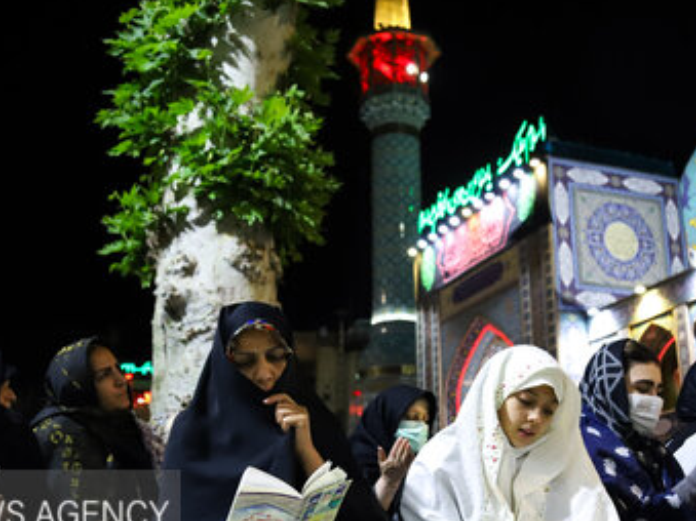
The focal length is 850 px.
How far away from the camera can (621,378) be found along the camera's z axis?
3.22 m

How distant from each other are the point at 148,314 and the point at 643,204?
26.2 ft

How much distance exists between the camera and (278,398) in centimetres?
266

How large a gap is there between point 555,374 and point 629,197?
35.8ft

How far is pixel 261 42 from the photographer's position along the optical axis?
348 centimetres

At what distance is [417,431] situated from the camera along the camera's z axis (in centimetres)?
420

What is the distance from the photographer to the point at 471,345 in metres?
15.3

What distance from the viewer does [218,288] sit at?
320 cm

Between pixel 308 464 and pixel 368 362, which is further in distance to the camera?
pixel 368 362

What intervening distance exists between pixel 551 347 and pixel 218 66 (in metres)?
9.72

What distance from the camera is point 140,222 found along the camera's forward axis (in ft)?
11.0

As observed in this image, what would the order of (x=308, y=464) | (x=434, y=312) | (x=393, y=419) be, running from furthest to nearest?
(x=434, y=312) → (x=393, y=419) → (x=308, y=464)

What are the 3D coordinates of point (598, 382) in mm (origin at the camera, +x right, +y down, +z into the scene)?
(974, 475, 3279)

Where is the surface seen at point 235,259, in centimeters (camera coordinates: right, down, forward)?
(-43, 0, 322)

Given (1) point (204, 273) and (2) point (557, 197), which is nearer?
(1) point (204, 273)

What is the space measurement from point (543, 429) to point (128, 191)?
1.89 metres

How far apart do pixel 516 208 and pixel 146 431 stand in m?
10.7

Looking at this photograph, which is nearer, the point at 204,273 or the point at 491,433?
the point at 491,433

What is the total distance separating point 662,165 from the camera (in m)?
13.2

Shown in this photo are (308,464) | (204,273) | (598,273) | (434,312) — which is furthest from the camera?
(434,312)

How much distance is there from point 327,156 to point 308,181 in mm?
131

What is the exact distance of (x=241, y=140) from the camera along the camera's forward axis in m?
3.28

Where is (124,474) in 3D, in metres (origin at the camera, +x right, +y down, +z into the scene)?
(-0.87, 0.83, 3.30)
